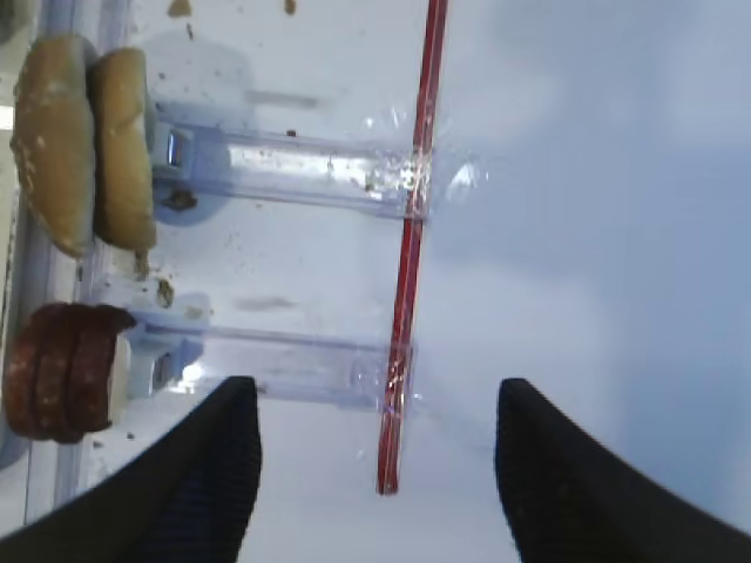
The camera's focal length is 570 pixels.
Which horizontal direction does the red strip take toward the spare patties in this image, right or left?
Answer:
Left
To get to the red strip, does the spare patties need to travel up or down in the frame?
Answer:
Up
